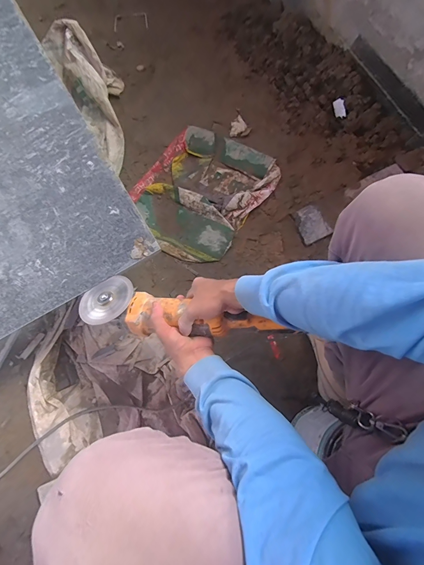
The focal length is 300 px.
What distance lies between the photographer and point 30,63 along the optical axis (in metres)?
0.733

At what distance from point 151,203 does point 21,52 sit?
0.476 metres

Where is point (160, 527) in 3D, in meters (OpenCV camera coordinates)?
(-0.041, 0.197, 0.238)

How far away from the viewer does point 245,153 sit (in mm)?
878

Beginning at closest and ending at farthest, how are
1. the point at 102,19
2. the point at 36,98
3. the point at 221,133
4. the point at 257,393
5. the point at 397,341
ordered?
1. the point at 397,341
2. the point at 257,393
3. the point at 36,98
4. the point at 221,133
5. the point at 102,19

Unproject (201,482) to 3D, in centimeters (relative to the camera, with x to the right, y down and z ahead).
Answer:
(-1.0, 19.0, 28.0)

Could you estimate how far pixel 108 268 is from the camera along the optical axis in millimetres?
568

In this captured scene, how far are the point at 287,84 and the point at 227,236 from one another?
571 millimetres

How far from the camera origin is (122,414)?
0.704 metres

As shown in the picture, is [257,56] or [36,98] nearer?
[36,98]

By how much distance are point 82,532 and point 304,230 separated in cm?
75.6

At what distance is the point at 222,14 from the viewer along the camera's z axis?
1077 mm

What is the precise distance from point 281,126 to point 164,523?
3.245ft

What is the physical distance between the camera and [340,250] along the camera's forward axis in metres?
0.371

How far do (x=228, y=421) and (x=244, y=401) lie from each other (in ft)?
0.106

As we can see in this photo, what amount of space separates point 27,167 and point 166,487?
2.232 feet

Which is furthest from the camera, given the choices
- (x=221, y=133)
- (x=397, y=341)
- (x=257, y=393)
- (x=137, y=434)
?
(x=221, y=133)

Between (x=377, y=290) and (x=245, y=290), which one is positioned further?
(x=245, y=290)

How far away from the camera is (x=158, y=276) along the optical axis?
78.9cm

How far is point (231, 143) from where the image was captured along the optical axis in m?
0.901

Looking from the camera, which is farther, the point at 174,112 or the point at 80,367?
the point at 174,112

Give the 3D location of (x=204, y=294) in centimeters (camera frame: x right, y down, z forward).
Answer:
(-1.2, 1.9, 45.9)

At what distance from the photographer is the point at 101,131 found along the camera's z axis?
93.2 cm
